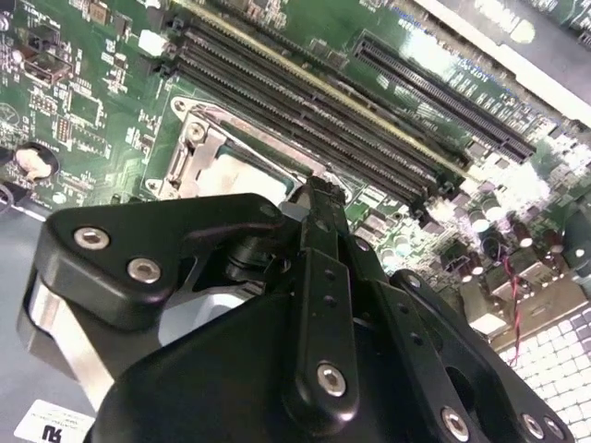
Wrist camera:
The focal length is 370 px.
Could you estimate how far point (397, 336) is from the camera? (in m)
About 0.081 meters.
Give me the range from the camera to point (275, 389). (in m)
About 0.064 meters.
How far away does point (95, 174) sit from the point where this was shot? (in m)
About 0.214 meters.
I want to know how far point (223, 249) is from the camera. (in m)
About 0.107 meters.
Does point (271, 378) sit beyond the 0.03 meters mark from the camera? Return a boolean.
True
